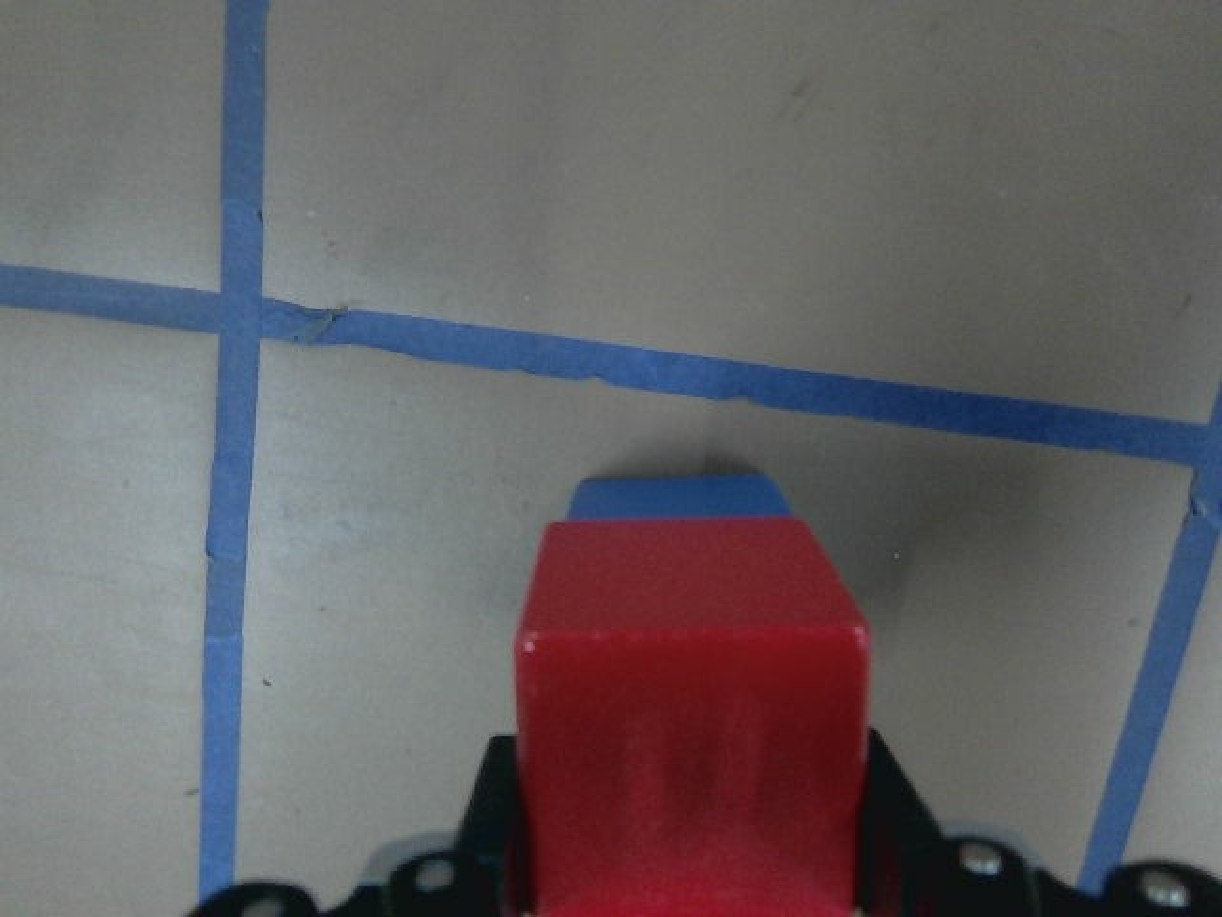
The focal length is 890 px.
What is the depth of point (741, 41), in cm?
19.5
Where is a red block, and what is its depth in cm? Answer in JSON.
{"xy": [688, 707], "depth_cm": 12.7}
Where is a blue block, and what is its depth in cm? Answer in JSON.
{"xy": [678, 497], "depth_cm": 20.2}
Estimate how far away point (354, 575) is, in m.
0.227
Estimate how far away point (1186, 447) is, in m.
0.211
